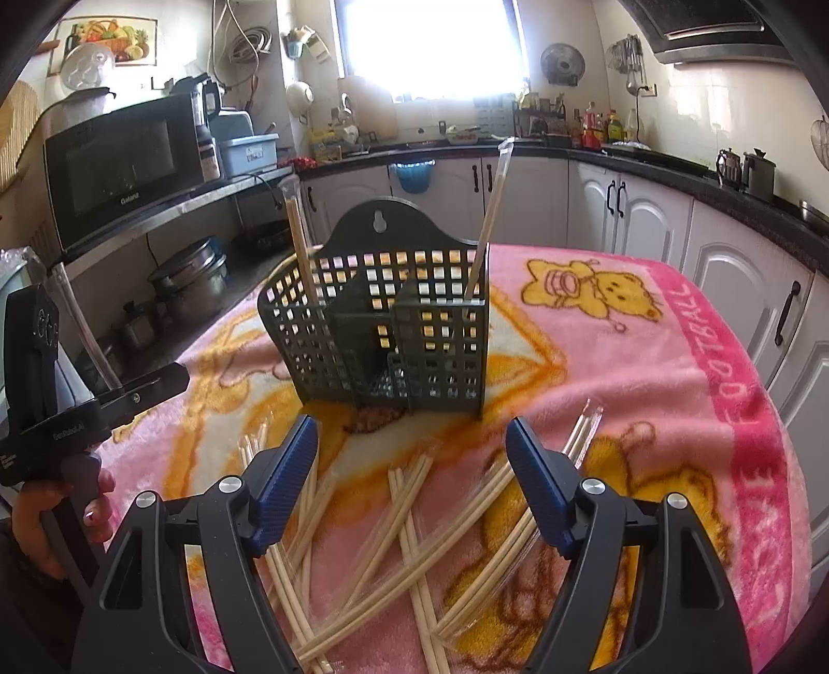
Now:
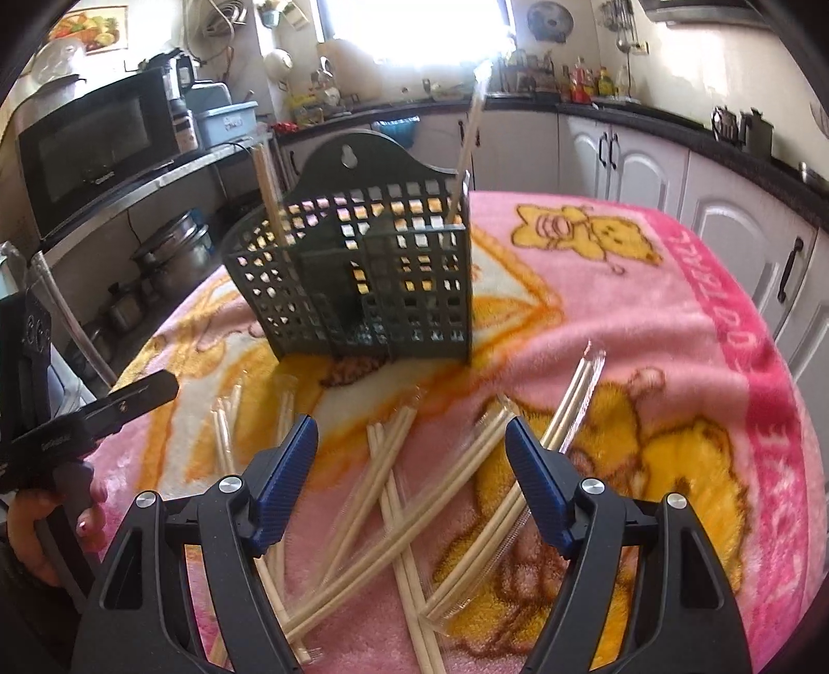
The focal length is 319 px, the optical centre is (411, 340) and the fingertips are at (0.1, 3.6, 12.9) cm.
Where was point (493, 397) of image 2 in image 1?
[500, 449]
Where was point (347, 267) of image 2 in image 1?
[375, 327]
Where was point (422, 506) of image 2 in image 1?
[436, 541]
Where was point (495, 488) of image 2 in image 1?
[500, 528]
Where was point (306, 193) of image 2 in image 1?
[337, 250]
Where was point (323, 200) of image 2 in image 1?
[353, 259]
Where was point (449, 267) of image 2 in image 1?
[468, 334]
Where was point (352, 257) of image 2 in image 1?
[382, 321]
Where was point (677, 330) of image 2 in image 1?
[671, 385]
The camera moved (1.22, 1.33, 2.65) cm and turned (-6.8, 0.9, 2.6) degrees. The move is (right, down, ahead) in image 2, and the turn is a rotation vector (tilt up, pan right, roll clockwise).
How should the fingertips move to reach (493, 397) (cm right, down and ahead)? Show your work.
Match in image 1: (500, 449)
Lens distortion: small
With the camera's turn undone = (500, 449) rotated by (6.8, -0.9, -2.6) degrees = (496, 404)
Shift in y = 404 - 397 = 7 px, too small to triangulate
Estimated depth ≈ 20.5 cm
Right of the camera ≈ 5.4 cm
Down from the camera ≈ 3.8 cm
Offset = (right, down, depth) - fingertips = (5.4, 3.8, 20.5) - (0.1, 3.6, 12.9) = (5.3, 0.2, 7.6) cm
Would closing now pinch that exact spot? no
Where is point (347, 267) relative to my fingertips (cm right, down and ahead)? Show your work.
Match in image 1: (375, 327)
Lens distortion: too large to triangulate
Estimated depth ≈ 20.6 cm
Right of the camera ≈ -4.3 cm
Down from the camera ≈ -4.9 cm
Offset = (right, down, depth) - fingertips = (-4.3, -4.9, 20.6) - (0.1, 3.6, 12.9) = (-4.4, -8.5, 7.7) cm
Would closing now pinch that exact spot? no
